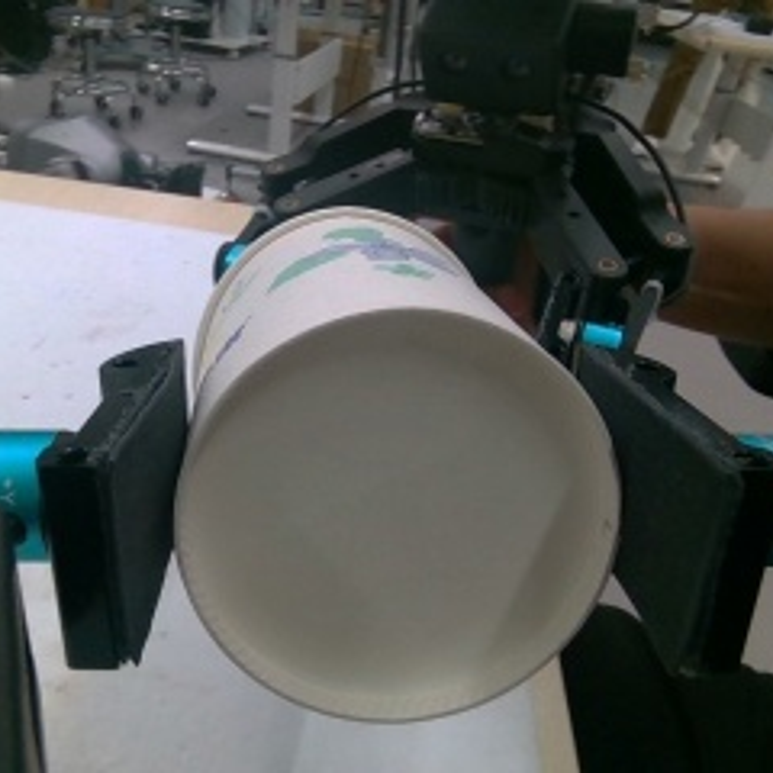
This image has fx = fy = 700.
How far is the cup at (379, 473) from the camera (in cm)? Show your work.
True span: about 5.2 cm
Edges: (216, 637), (521, 331)
Span in pixels = sqrt((521 - 216)^2 + (637 - 331)^2) = 432 px
Depth = focal length * true span / span in pixels = 700 * 5.2 / 432 = 8.4 cm
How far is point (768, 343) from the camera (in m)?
0.32
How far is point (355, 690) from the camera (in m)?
0.09
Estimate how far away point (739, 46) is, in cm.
217.3
